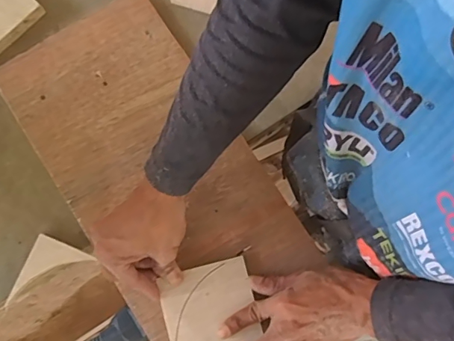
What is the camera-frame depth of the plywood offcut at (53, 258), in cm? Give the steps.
Edge pixels: (5, 304), (94, 258)
Real size across the line of sight ≈ 11.3 cm
Size in pixels = √((94 − 5)² + (304 − 258)²) = 100 px
Focal length ≈ 450 px
Distance = focal length × real size ÷ size in pixels = 450 × 11.3 ÷ 100 = 50.9 cm
